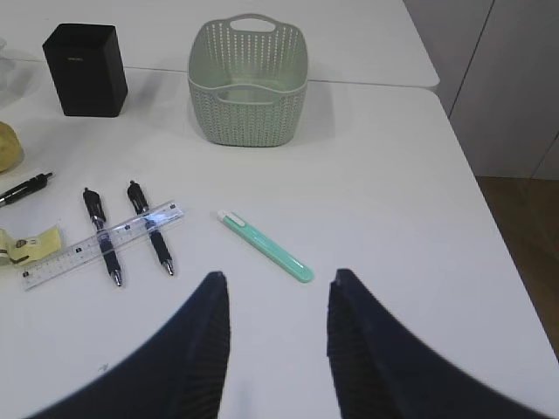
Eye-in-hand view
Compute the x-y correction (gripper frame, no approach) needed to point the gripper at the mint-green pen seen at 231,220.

It's 43 millimetres left and 146 millimetres down in the gripper's frame.

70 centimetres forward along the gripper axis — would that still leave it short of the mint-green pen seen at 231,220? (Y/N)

N.

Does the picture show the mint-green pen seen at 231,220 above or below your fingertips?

In the picture, the mint-green pen seen at 231,220 is above the fingertips.

